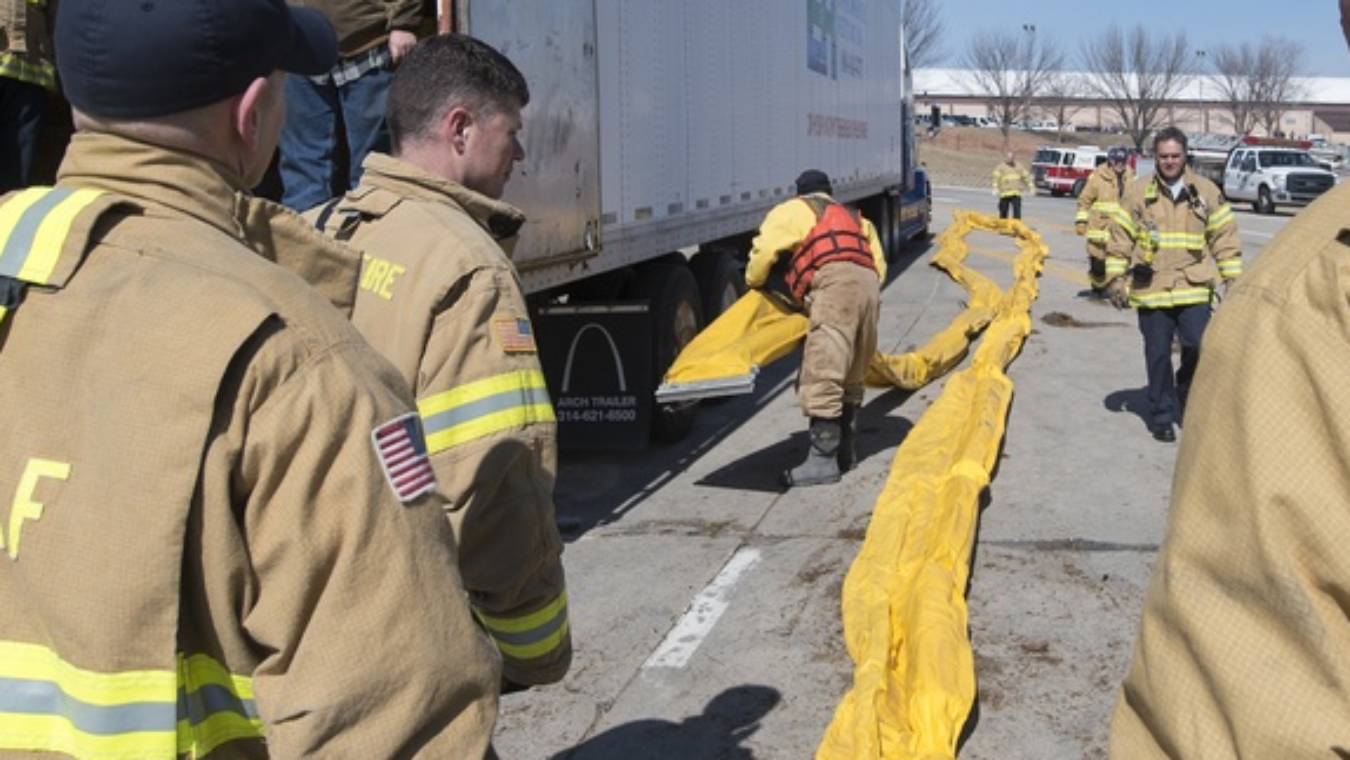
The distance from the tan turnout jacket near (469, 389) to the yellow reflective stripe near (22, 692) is 0.94 meters.
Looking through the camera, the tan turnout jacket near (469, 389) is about 2.57 meters away.
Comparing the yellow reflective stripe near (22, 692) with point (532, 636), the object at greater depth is point (532, 636).
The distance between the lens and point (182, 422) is 1.69 meters.
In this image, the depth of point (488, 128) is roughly 2.93 meters.
